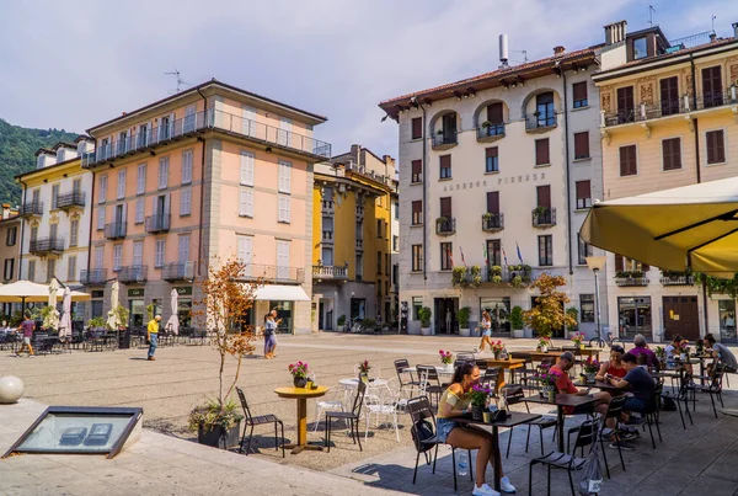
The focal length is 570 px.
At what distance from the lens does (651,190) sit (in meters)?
32.3

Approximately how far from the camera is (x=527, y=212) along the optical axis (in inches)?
1444

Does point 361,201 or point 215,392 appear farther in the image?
point 361,201

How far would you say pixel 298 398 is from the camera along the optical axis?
297 inches

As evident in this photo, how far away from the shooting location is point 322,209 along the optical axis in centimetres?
4503

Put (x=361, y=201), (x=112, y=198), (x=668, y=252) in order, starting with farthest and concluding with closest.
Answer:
(x=361, y=201) > (x=112, y=198) > (x=668, y=252)

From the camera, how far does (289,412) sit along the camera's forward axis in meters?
10.5

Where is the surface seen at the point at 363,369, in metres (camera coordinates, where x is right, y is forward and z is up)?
(-0.08, 8.67, -1.86)

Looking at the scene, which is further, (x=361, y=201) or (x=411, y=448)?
(x=361, y=201)

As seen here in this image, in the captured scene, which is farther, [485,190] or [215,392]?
[485,190]

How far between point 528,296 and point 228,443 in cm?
3097

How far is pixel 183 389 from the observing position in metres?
13.2

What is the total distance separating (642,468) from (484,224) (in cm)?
3180

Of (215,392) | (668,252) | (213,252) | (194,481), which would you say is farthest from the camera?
(213,252)

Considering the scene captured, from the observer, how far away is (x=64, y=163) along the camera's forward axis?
1770 inches

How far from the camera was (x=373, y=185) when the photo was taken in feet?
168

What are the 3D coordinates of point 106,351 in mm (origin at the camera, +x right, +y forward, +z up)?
(-11000, 23766, -4328)

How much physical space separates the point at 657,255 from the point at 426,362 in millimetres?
11881

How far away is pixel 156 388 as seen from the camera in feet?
43.9

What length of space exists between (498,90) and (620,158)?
9572 mm

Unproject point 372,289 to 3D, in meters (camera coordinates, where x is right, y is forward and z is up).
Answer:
(0.27, 49.22, -3.63)

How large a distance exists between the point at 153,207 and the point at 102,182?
283 inches

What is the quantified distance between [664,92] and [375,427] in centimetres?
3042
